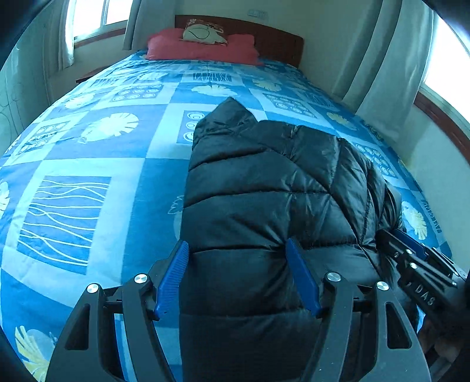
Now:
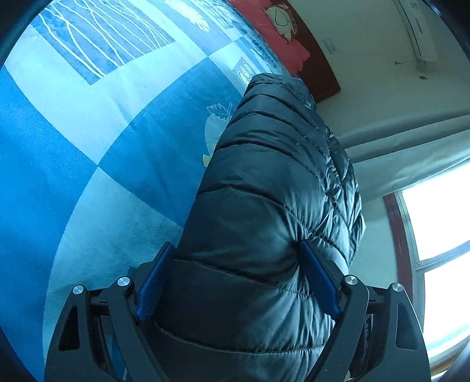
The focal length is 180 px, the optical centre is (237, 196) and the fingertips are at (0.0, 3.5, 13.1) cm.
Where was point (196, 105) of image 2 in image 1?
[157, 219]
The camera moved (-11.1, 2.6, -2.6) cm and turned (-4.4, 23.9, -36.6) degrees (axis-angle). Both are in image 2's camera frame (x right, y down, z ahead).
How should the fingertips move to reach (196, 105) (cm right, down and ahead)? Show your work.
In image 1: (157, 219)
Lens distortion: large, but it mostly cancels out here
Corrected for the turn = (157, 219) rotated by (4.4, -23.9, 36.6) degrees = (51, 111)
Disparity in x = 51 - 196 = -145 px
Pixels from centre = 51 - 237 = -186 px
Depth = (focal length * move right - pixels from centre * move ahead) / disparity = (180 * (-11.1) - (-186) * (-2.6)) / (-145) = (-1998 - 483.6) / (-145) = -2481.6 / (-145) = 17.1 cm
Right of the camera: about -4.5 cm
Down from the camera: about -9.9 cm
Offset = (right, down, depth) - fingertips = (-4.5, -9.9, 17.1) - (0.0, 3.5, 13.1) = (-4.5, -13.4, 4.0) cm
Would closing now pinch that exact spot? no
